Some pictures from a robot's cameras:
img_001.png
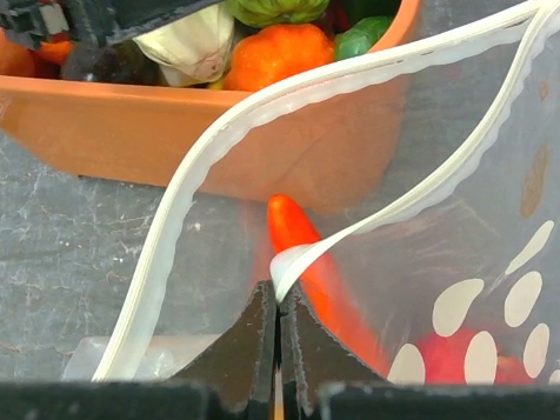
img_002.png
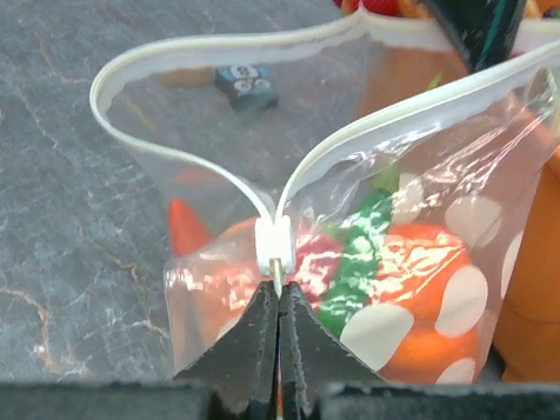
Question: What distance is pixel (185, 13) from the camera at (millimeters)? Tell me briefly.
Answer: Pixel (185, 13) sits about 628 millimeters away.

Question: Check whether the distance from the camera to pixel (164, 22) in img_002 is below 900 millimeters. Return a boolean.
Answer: True

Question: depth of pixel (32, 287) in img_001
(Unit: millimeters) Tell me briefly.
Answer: Around 446 millimeters.

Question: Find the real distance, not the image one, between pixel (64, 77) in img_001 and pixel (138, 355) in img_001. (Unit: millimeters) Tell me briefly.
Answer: approx 244 millimeters

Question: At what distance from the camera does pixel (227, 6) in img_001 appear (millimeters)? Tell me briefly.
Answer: 324 millimeters or so.

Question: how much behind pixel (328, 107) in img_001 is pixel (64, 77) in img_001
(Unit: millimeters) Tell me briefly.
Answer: About 147 millimeters.

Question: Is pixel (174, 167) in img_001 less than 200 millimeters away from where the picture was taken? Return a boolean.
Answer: False

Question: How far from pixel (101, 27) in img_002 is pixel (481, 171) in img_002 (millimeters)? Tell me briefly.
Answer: Roughly 505 millimeters in a straight line.

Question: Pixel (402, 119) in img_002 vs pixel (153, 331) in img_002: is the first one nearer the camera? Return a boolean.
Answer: True

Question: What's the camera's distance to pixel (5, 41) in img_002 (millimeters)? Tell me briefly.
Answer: It's 511 millimeters away.

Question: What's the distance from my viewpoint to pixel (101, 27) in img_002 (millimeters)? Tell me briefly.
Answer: Depth: 565 millimeters.

